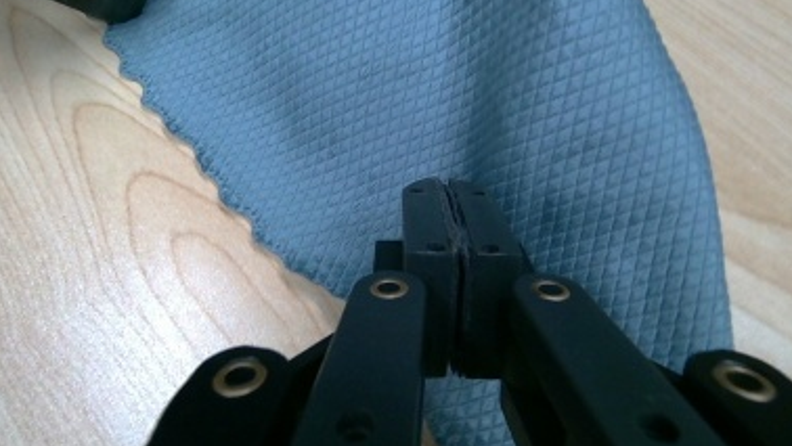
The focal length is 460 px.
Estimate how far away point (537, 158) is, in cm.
9.1
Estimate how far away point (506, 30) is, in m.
0.105
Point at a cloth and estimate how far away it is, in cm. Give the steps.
Location: (353, 72)
Edge pixels: (200, 159), (707, 159)
Apparent size = 707 - 200 = 507 px
Real size ≈ 11.6 cm
Depth = focal length * real size / apparent size = 460 * 11.6 / 507 = 10.5 cm
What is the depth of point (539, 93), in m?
0.090
